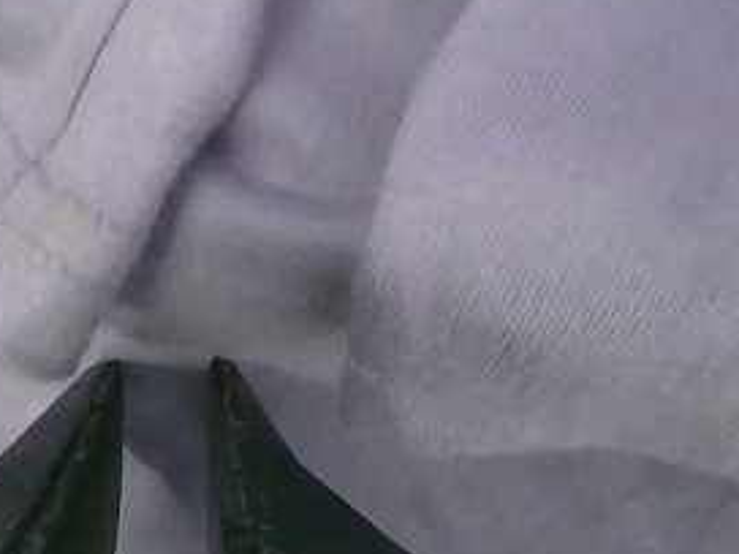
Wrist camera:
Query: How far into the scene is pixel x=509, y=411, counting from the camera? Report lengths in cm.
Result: 10.8 centimetres
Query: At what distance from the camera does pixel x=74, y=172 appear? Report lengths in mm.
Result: 108 millimetres
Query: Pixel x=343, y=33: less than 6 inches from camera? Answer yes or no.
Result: Yes
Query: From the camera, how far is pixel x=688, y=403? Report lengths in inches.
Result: 4.1 inches
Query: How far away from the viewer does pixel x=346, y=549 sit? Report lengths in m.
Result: 0.086 metres
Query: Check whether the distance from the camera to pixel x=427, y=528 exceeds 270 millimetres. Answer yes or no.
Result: No
